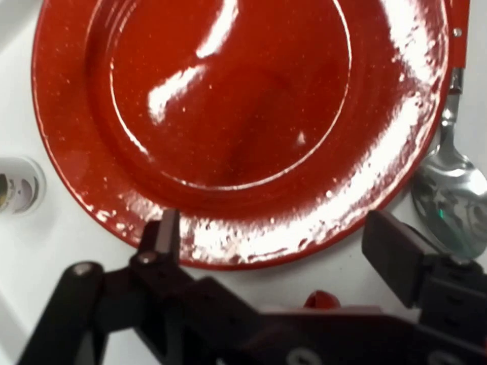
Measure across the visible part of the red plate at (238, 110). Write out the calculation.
Physical size ≈ 23.9 cm
Edge pixels: (41, 134), (431, 134)
Size in pixels = 431 - 41 = 390 px
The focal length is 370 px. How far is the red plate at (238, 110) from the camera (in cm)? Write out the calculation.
Distance from the camera = focal length × physical size / size in pixels = 370 × 23.9 / 390 = 22.7 cm
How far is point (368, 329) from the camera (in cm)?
9.1
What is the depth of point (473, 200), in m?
0.202
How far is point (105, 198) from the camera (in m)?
0.247
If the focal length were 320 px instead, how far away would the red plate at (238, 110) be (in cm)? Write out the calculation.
Distance from the camera = focal length × physical size / size in pixels = 320 × 23.9 / 390 = 19.6 cm
